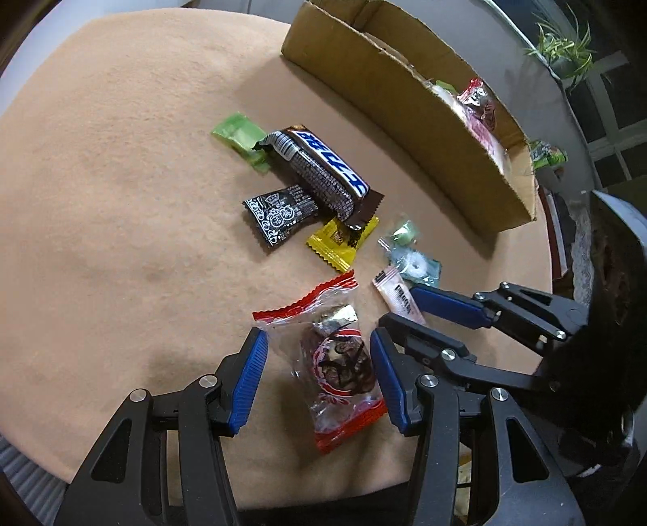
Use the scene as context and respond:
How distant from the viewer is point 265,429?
4.43 inches

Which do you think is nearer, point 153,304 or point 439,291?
point 153,304

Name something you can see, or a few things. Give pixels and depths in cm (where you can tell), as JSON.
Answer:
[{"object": "green packet", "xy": [240, 136], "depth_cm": 12.9}, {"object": "clear red-edged snack bag", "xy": [335, 356]}]

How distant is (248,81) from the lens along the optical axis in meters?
0.138

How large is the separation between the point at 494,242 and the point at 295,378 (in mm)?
240

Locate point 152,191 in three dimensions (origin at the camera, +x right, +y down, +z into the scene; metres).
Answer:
(-0.091, -0.042, 0.108)

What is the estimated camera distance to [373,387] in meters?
0.106

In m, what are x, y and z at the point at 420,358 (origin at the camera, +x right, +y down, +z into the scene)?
(0.053, 0.046, 0.115)

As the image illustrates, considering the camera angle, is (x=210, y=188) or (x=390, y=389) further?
(x=210, y=188)

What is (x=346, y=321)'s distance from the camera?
0.110 m

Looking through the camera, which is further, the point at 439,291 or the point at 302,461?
the point at 439,291

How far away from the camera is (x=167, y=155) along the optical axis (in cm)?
11.3

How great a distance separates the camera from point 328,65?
0.464ft

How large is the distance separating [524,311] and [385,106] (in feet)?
0.555

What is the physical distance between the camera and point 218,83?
12.9 centimetres

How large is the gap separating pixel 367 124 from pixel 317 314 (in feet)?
0.502

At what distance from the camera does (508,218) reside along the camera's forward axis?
0.528 ft
